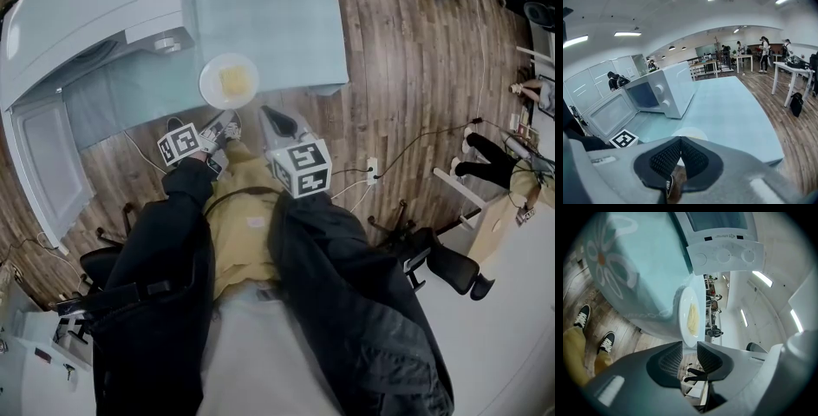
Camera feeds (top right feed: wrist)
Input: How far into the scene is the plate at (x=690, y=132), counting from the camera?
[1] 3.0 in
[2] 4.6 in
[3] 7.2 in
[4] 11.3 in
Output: 4
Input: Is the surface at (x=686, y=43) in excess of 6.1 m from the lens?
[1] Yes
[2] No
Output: 2
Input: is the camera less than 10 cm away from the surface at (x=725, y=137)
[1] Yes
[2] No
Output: 2
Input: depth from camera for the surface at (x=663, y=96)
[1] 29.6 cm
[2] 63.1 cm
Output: 1
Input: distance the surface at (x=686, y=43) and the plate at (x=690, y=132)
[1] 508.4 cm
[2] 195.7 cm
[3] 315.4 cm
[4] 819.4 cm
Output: 1
